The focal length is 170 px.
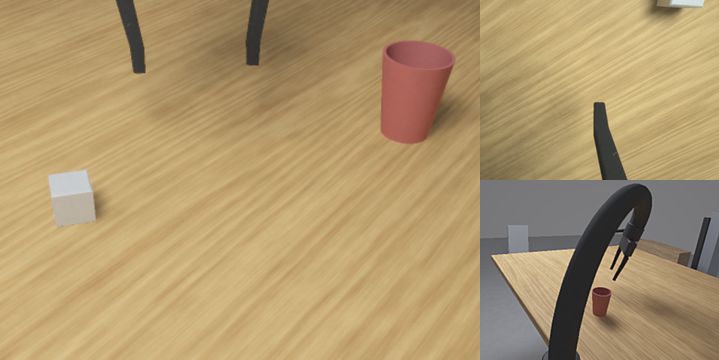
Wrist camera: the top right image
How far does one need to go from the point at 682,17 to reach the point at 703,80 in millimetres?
90

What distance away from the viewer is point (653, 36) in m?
0.196

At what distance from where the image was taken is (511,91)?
20.9cm

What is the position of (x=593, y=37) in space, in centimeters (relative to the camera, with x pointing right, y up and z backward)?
(-0.7, 6.0, -19.0)

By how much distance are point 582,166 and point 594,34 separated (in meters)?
0.205

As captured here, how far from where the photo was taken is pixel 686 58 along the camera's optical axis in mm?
211

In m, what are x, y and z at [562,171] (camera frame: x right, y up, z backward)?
(-0.060, -0.131, -0.278)

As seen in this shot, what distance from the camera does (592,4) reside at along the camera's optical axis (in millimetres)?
175

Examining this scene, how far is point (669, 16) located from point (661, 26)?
0.013m

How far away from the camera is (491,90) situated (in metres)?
0.207

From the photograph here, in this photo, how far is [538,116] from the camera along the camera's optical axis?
0.750 feet

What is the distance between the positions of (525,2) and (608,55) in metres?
0.106

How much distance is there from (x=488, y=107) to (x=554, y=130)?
9.1cm

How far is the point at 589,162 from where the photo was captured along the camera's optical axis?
0.900ft

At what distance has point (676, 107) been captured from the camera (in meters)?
0.242

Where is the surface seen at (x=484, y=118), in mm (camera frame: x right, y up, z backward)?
(-155, -39, -223)

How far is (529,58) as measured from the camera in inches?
7.61
